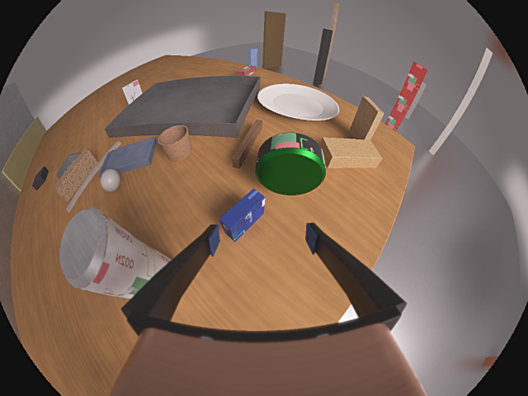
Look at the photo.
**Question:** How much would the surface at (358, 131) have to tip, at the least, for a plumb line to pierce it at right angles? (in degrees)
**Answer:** 90

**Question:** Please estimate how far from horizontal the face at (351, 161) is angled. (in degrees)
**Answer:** 87

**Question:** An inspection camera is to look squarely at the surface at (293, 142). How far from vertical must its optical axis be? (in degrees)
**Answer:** 5

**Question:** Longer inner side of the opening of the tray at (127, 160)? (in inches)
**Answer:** 5

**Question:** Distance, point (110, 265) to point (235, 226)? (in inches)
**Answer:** 5

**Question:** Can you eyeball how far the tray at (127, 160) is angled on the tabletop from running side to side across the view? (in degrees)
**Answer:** 13

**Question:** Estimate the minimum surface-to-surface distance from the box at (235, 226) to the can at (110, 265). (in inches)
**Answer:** 3

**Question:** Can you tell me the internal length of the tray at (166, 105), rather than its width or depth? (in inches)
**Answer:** 14

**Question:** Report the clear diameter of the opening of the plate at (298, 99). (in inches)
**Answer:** 8

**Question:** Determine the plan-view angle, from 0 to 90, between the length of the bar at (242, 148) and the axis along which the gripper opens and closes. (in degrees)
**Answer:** 72

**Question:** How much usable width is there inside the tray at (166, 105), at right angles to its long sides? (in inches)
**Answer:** 10

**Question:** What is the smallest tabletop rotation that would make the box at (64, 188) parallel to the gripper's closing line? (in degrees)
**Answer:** 62

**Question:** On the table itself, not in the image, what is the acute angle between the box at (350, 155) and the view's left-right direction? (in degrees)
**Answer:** 7

